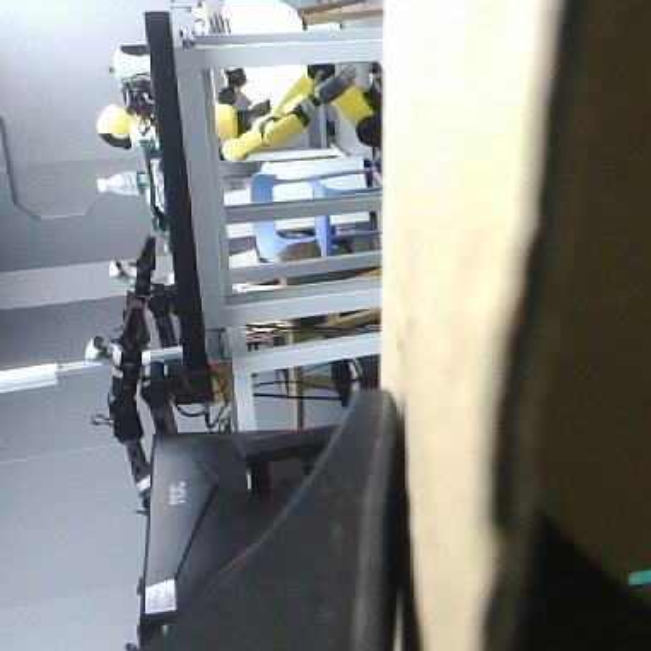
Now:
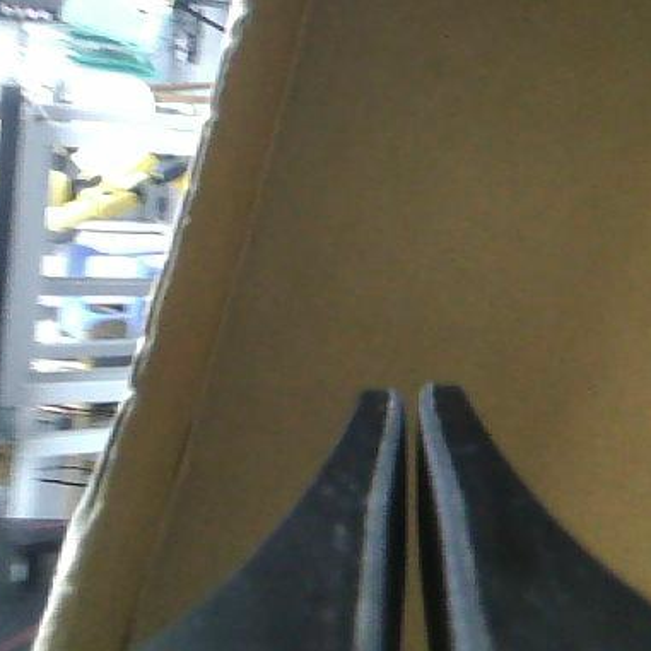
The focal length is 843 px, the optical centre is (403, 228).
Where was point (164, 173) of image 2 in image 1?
[322, 93]
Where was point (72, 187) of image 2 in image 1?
[238, 117]
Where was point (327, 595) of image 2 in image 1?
on the gripper
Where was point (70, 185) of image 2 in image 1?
[236, 116]
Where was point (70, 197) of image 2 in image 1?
[239, 128]
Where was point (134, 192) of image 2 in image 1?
[294, 114]
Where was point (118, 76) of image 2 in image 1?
[265, 1]
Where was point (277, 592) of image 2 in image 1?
on the gripper
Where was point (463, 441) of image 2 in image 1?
on the gripper
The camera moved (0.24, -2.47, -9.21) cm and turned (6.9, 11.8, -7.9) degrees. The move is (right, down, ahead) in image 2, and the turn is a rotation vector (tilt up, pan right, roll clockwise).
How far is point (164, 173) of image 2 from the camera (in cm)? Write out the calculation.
In image 1: (322, 93)
Lens distortion: small
Without the rotation = (322, 93) rotated by (-6.9, -11.8, 7.9) degrees = (156, 170)
Shift in x = 156 - 164 = -8 px, too small to triangulate
Estimated depth ≈ 321.4 cm
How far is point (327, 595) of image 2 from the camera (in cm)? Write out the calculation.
In image 1: it moves with the camera, so can't triangulate
Estimated depth ≈ 6.9 cm
